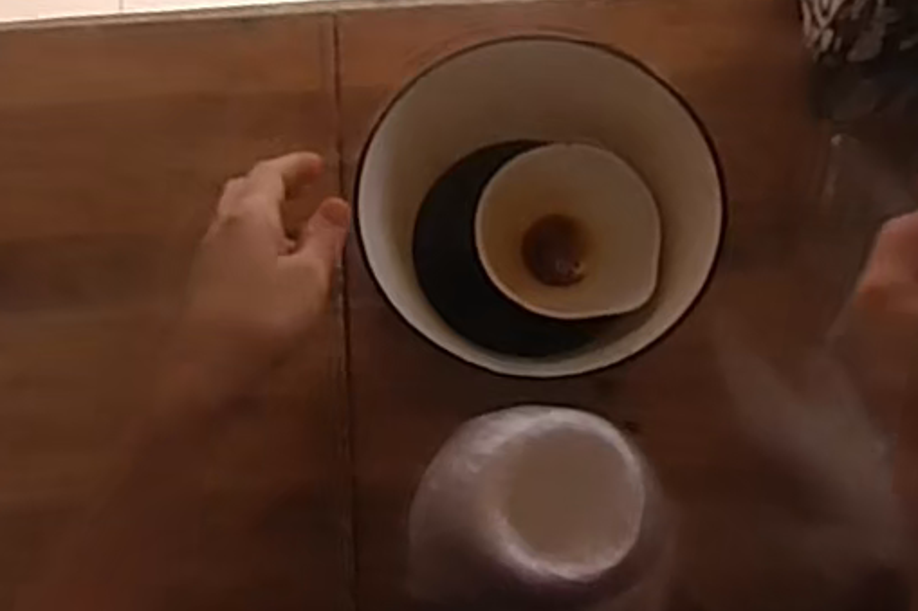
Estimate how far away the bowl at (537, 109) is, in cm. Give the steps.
Endpoints: (353, 201), (723, 201)
Real size ~ 21.2 cm
Apparent size = 723 - 353 = 370 px
Focal length ~ 1060 px
Depth = focal length * real size / apparent size = 1060 * 21.2 / 370 = 60.7 cm
